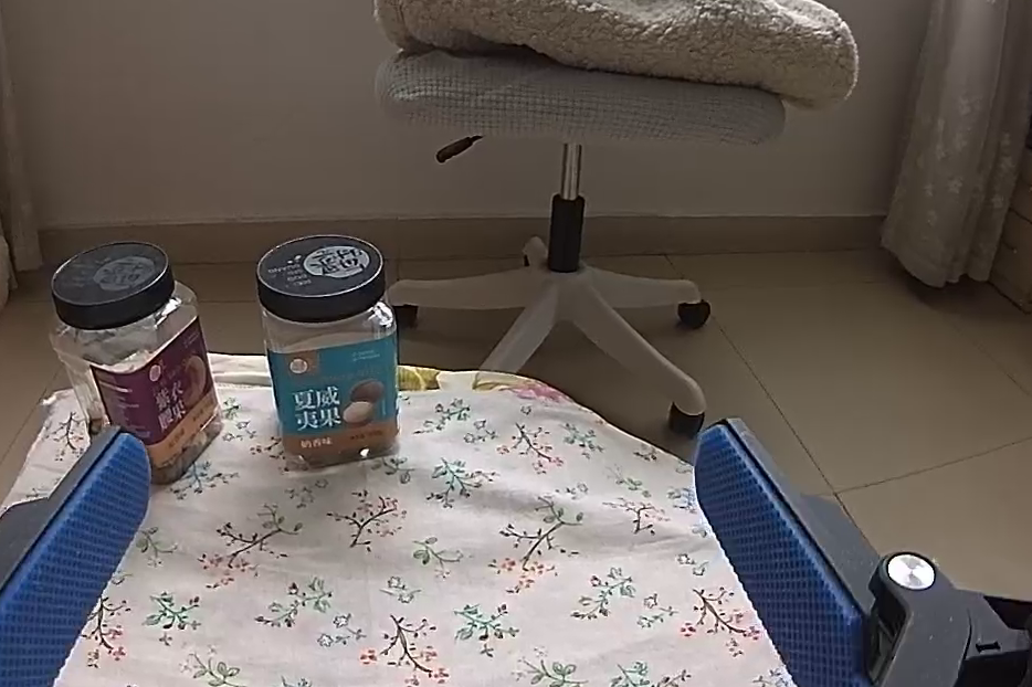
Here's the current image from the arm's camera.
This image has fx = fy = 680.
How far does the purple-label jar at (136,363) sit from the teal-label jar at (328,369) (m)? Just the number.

0.138

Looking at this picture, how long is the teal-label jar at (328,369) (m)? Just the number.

0.177

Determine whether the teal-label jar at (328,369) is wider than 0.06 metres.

Yep.

